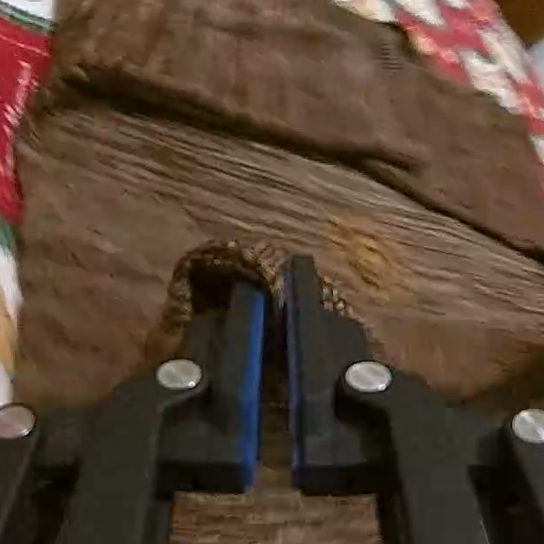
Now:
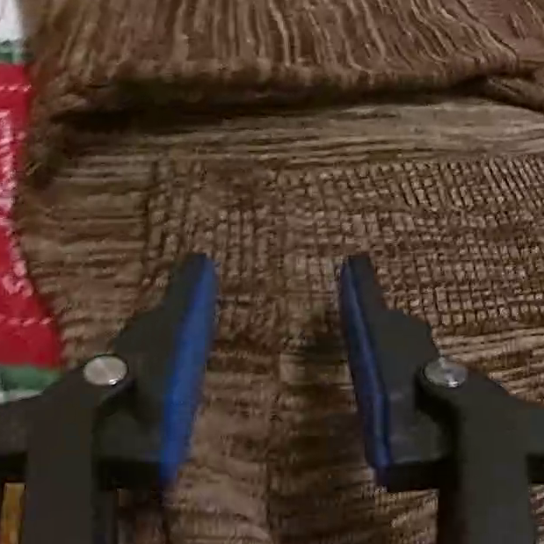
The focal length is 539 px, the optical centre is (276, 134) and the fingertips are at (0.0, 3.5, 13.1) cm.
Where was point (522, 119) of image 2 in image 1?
[387, 197]
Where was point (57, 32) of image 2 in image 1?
[79, 25]
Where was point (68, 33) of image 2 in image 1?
[86, 28]
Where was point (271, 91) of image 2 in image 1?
[204, 112]
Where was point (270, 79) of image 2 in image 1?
[206, 104]
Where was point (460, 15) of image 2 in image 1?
[370, 107]
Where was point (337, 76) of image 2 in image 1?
[256, 118]
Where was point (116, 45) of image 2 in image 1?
[115, 47]
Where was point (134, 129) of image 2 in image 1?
[108, 105]
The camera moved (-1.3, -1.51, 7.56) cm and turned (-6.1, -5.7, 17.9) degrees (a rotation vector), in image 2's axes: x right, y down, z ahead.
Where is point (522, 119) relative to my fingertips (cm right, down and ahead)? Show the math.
Match in image 1: (387, 197)
Lens distortion: too large to triangulate
Depth by eye ≈ 22.4 cm
Right of the camera ≈ 11.0 cm
Down from the camera ≈ -0.7 cm
From the fingertips = (right, down, depth) − fingertips = (11.0, -0.7, 22.4) − (0.0, 3.5, 13.1) = (11.0, -4.2, 9.3) cm
Between the fingers? no
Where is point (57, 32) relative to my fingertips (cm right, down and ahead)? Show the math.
Match in image 1: (79, 25)
Lens distortion: too large to triangulate
Depth by eye ≈ 15.6 cm
Right of the camera ≈ -6.8 cm
Down from the camera ≈ -3.2 cm
From the fingertips = (right, down, depth) − fingertips = (-6.8, -3.2, 15.6) − (0.0, 3.5, 13.1) = (-6.8, -6.7, 2.5) cm
Between the fingers? no
